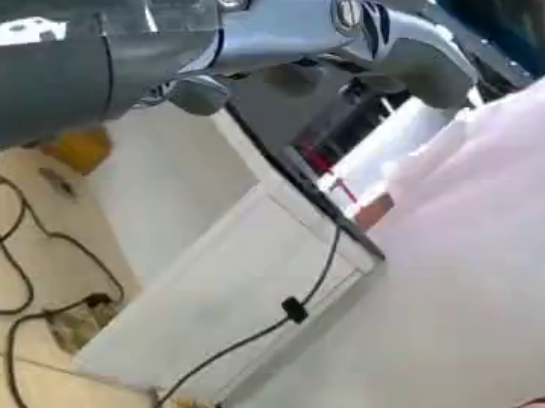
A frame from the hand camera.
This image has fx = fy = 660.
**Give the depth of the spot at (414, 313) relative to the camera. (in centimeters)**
Approximately 69.9 cm.

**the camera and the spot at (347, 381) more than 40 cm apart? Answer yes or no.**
yes

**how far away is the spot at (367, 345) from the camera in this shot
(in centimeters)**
I'd estimate 71.9 cm.

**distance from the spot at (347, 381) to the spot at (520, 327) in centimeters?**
Roughly 19.6 cm in a straight line.

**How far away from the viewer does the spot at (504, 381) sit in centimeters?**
Its depth is about 63.3 cm.

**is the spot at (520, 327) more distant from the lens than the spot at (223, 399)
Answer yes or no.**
no

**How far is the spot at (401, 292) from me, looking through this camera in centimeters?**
Roughly 71.6 cm from the viewpoint.

